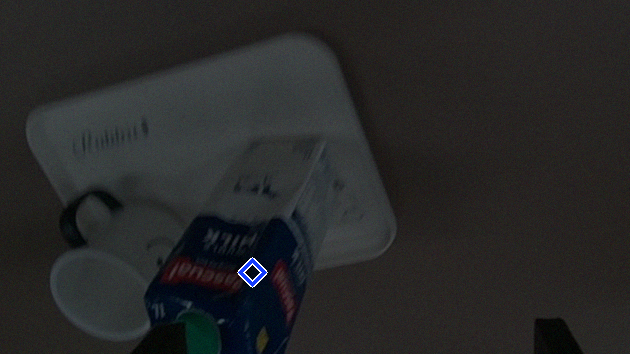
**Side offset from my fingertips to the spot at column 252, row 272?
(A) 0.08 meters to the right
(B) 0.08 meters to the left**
B

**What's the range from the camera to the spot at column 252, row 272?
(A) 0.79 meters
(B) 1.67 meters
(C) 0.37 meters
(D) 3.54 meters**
C

